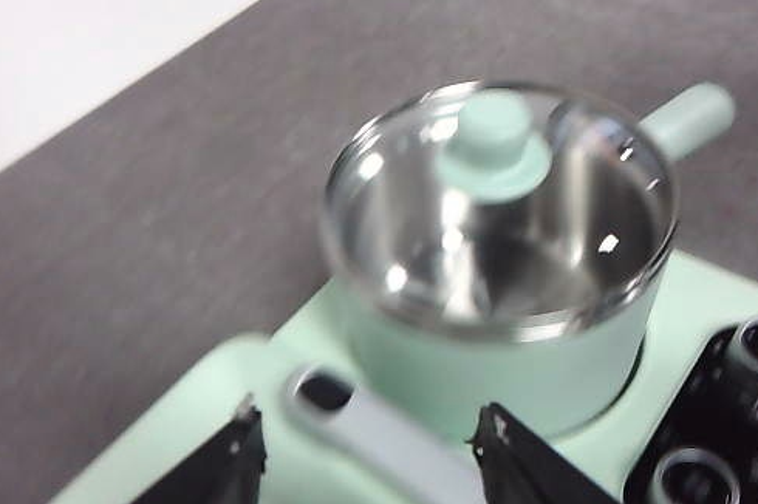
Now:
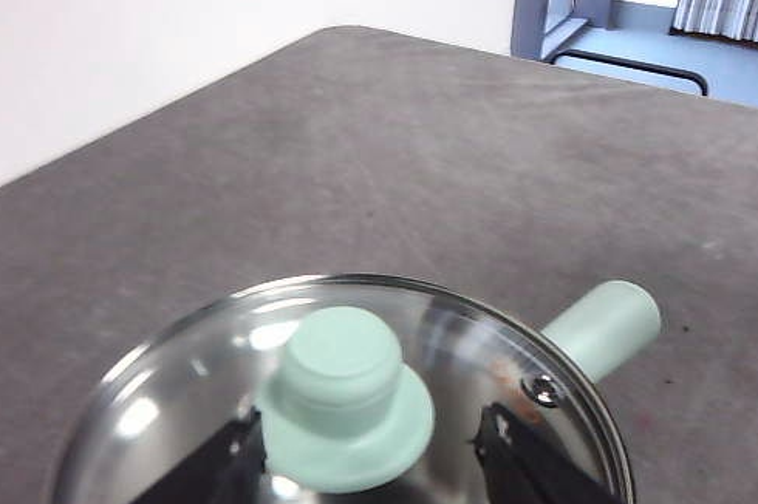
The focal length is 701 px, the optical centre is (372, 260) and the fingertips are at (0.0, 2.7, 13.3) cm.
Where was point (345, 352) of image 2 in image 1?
[497, 116]
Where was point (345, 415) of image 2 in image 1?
[495, 156]
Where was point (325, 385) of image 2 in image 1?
[485, 137]
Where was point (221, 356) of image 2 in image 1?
[415, 139]
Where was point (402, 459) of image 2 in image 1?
[530, 183]
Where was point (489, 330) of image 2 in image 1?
[591, 113]
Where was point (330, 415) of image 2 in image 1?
[486, 156]
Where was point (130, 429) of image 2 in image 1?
[367, 173]
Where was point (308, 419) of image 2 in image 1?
[473, 161]
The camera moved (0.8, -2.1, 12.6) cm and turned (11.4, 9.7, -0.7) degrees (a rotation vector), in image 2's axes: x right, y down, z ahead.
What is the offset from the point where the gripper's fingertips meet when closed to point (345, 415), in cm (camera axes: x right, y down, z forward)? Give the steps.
Match in image 1: (495, 156)
Lens distortion: small
Corrected for the turn = (495, 156) rotated by (-11.4, -9.7, 0.7) degrees = (375, 298)
Parallax in y = 298 − 415 = -117 px
Pixels from centre = 298 − 260 = 38 px
Depth = (focal length × move down − pixels from centre × move ahead) ÷ parallax = (701 × (-2.1) − 38 × 12.6) ÷ (-117) = (-1472.1 − 478.8) ÷ (-117) = -1950.9 ÷ (-117) = 16.7 cm
Right of the camera = (x − centre x) × depth ÷ focal length = (345 − 372) × 16.7 ÷ 701 = -0.6 cm
Down from the camera = (y − centre y) × depth ÷ focal length = (415 − 260) × 16.7 ÷ 701 = 3.7 cm
From the fingertips = (right, down, depth) − fingertips = (-0.6, 3.7, 16.7) − (0.0, 2.7, 13.3) = (-0.6, 1.0, 3.4) cm
If I closed now, would that point be between the fingertips? no
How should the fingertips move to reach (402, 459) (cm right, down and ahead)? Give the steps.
Match in image 1: (530, 183)
Lens distortion: small
Corrected for the turn = (530, 183) rotated by (-11.4, -9.7, 0.7) degrees = (408, 325)
Parallax in y = 325 − 459 = -134 px
Pixels from centre = 325 − 260 = 65 px
Depth = (focal length × move down − pixels from centre × move ahead) ÷ parallax = (701 × (-2.1) − 65 × 12.6) ÷ (-134) = (-1472.1 − 819) ÷ (-134) = -2291.1 ÷ (-134) = 17.1 cm
Right of the camera = (x − centre x) × depth ÷ focal length = (402 − 372) × 17.1 ÷ 701 = 0.7 cm
Down from the camera = (y − centre y) × depth ÷ focal length = (459 − 260) × 17.1 ÷ 701 = 4.9 cm
From the fingertips = (right, down, depth) − fingertips = (0.7, 4.9, 17.1) − (0.0, 2.7, 13.3) = (0.7, 2.2, 3.8) cm
If I closed now, would that point be between the fingertips? no
